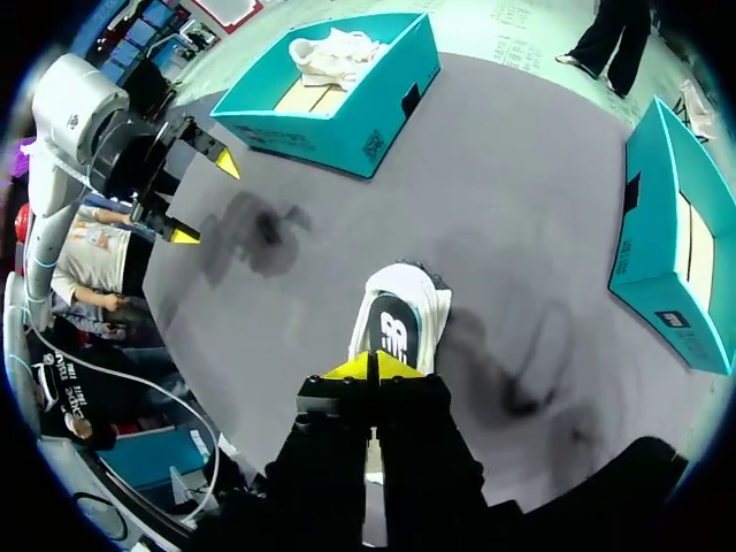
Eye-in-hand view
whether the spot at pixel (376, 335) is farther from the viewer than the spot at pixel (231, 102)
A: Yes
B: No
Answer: B: No
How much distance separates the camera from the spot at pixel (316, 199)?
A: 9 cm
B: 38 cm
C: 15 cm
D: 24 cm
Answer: B: 38 cm
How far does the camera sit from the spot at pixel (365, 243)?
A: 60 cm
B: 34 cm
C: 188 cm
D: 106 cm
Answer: B: 34 cm
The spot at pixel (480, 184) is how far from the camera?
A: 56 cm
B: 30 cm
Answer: B: 30 cm
